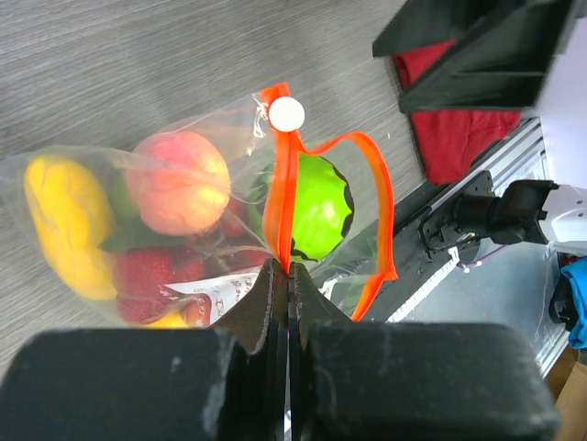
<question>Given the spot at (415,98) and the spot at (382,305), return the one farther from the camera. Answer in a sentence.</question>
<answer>Comparing how far the spot at (415,98) and the spot at (382,305) are from the camera, the farther is the spot at (382,305).</answer>
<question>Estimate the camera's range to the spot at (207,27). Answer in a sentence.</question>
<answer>The spot at (207,27) sits 36 cm from the camera.</answer>
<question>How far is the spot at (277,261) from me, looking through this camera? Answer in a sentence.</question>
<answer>The camera sees the spot at (277,261) at a depth of 14 cm.</answer>
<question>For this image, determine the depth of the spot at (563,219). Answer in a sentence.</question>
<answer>From where the picture was taken, the spot at (563,219) is about 45 cm away.</answer>
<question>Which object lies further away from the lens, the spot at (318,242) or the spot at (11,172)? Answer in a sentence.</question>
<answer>Measured from the camera, the farther of the spot at (318,242) and the spot at (11,172) is the spot at (11,172).</answer>
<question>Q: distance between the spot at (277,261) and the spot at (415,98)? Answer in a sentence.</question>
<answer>distance from the spot at (277,261) to the spot at (415,98) is roughly 15 cm</answer>
